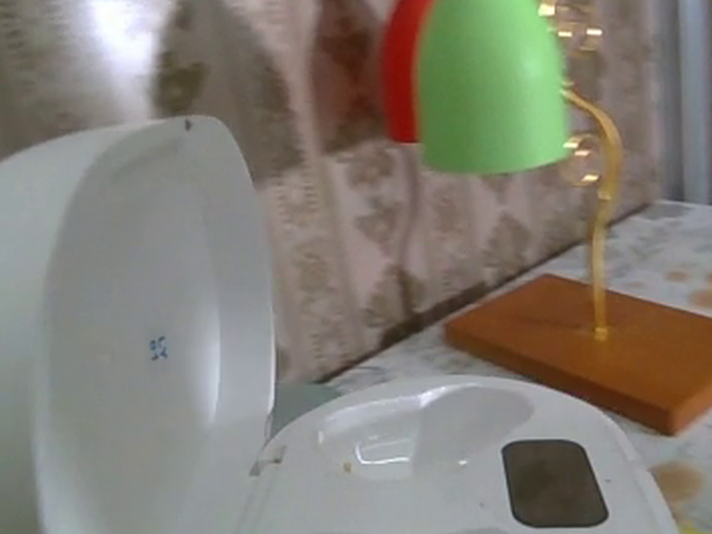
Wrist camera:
* **the spot at (57,47) distance to camera:** 18.1 in.
* **depth separation the spot at (581,297) to the spot at (646,89):** 8.4 in.
* **the spot at (616,494) depth from viewpoint:** 2.7 in.
